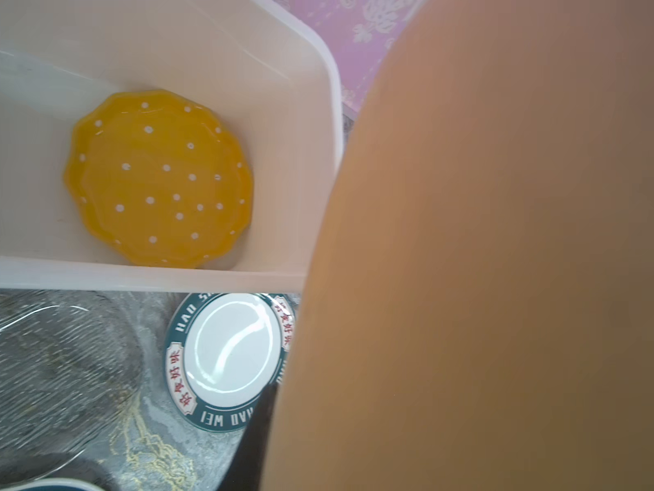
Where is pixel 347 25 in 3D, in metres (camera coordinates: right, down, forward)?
(0.029, -0.314, 0.419)

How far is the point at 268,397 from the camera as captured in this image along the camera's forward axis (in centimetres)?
6.3

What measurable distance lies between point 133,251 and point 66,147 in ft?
0.386

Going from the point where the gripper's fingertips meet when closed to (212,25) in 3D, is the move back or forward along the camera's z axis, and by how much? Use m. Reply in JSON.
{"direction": "forward", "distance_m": 0.125}

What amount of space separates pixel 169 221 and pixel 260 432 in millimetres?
293

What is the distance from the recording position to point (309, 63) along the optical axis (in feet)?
0.841

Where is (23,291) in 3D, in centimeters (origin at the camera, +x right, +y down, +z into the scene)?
(-27.9, 4.0, 22.4)

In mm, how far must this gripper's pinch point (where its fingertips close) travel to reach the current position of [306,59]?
266

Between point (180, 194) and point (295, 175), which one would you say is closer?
point (295, 175)

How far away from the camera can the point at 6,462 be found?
210mm

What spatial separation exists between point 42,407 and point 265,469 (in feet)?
1.027

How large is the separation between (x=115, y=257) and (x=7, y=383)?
0.421ft

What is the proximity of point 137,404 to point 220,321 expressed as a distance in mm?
114

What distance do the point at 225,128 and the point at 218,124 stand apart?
10mm

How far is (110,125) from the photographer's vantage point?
0.884 ft

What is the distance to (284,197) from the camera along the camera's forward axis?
303 millimetres

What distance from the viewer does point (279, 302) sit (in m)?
0.394

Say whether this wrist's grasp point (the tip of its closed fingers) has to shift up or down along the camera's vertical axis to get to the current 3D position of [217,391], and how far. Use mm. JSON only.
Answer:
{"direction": "down", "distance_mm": 118}

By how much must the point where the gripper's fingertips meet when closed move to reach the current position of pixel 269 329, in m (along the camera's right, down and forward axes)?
(-0.072, 0.062, 0.290)

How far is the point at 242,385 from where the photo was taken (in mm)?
351

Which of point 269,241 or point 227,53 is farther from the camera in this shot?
point 269,241

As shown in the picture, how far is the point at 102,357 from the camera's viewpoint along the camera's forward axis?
260mm

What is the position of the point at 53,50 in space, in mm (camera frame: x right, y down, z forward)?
(-272, -181, 242)

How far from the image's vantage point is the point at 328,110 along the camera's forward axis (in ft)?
0.848

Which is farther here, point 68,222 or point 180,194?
point 180,194
